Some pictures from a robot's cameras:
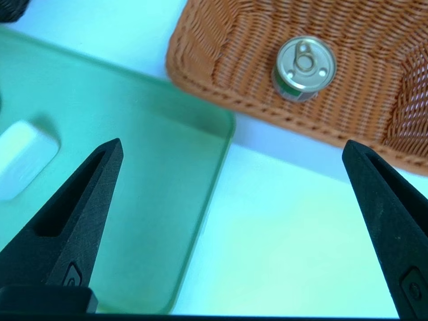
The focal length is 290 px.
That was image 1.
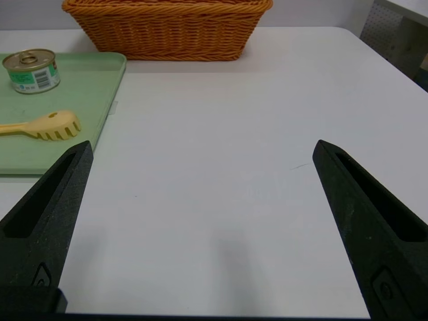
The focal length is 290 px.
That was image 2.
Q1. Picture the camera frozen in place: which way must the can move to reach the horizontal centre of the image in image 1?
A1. left

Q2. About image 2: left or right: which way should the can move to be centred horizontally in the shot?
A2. right

